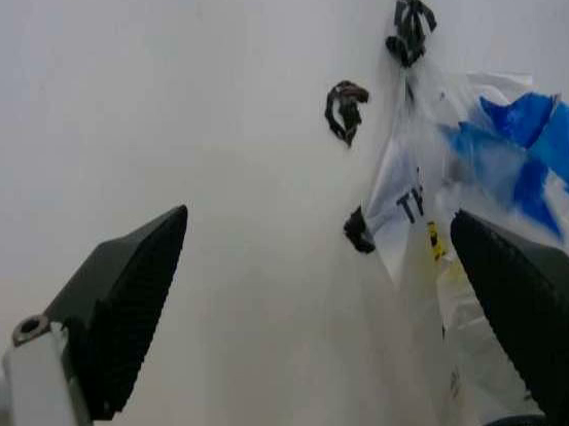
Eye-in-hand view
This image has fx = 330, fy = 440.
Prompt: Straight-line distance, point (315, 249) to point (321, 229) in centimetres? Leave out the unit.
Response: 2.3

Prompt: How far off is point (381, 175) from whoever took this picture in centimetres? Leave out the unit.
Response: 48.5

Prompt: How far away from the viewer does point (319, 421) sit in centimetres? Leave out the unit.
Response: 52.0

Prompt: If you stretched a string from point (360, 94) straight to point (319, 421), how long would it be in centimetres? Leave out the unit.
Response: 37.8

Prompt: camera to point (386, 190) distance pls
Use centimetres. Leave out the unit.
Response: 48.5

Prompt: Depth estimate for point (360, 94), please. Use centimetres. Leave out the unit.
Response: 46.7

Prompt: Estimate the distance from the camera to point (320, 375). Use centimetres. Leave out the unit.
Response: 51.1

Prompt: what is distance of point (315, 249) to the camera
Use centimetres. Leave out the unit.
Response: 48.5

